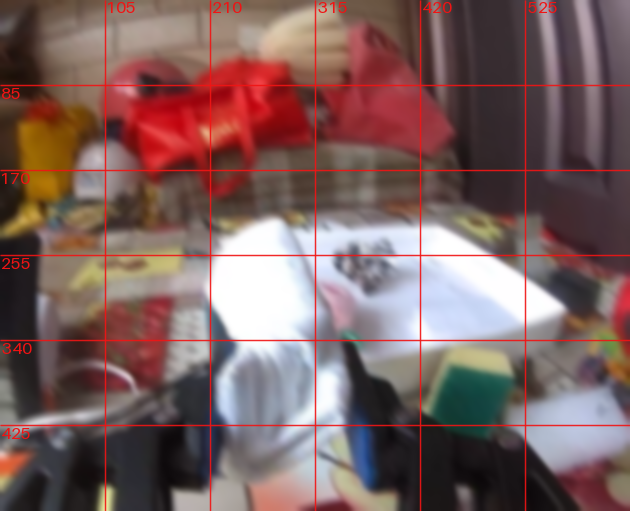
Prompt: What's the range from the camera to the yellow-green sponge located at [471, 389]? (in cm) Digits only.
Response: 16.3

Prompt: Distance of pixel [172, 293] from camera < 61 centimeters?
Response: yep

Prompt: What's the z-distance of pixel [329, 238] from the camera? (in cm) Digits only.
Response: 43.1

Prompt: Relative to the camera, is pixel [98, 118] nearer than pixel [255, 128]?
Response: nope

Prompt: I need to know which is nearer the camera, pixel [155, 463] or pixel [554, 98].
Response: pixel [155, 463]

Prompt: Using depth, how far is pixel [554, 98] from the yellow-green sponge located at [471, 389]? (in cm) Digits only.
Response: 87.1

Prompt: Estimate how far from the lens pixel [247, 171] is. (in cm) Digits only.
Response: 66.2

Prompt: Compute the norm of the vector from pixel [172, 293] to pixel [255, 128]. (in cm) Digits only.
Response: 42.6

